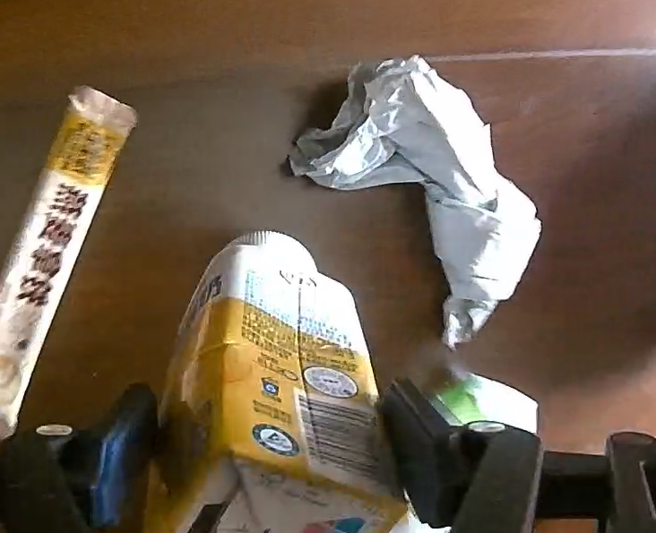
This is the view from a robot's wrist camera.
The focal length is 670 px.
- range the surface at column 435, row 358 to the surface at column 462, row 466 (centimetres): 22.3
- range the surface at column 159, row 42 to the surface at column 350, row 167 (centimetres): 9.8
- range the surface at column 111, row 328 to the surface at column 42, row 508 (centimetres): 21.2
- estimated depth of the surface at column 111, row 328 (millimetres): 279
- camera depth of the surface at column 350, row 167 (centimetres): 27.5
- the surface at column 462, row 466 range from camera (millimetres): 100
